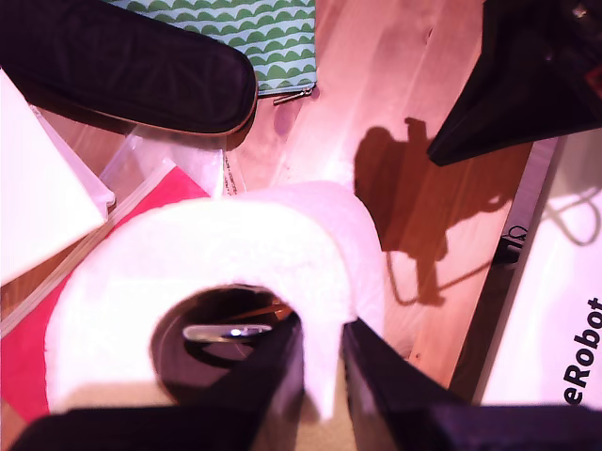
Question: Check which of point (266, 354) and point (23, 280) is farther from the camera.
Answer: Point (23, 280)

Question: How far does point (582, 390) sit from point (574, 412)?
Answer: 0.399 metres

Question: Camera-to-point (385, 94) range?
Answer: 0.428 metres

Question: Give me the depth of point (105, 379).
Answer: 0.114 metres

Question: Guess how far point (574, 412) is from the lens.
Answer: 0.056 metres

